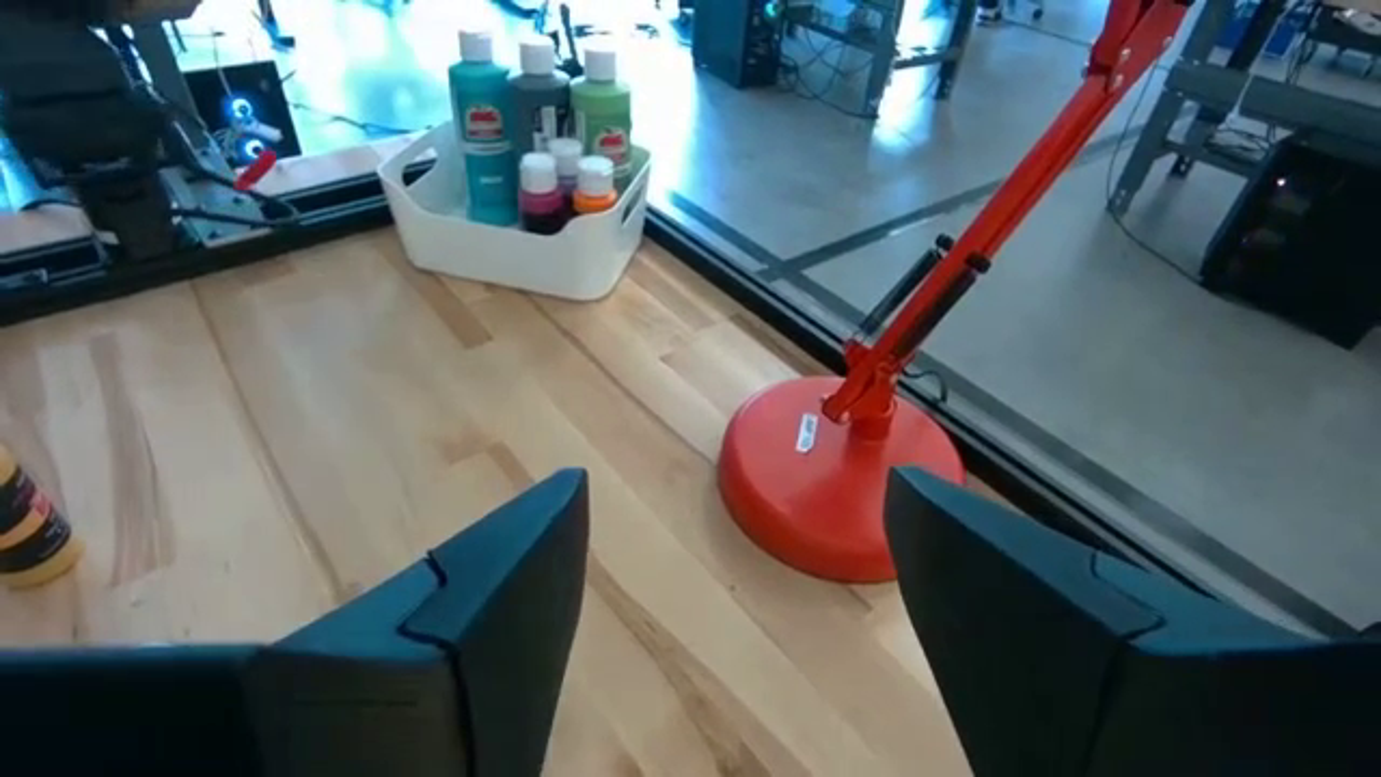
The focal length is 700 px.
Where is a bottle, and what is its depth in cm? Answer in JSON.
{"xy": [540, 87], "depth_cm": 53.7}
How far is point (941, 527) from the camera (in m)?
0.09
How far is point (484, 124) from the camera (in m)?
0.57
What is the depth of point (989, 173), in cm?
285.2
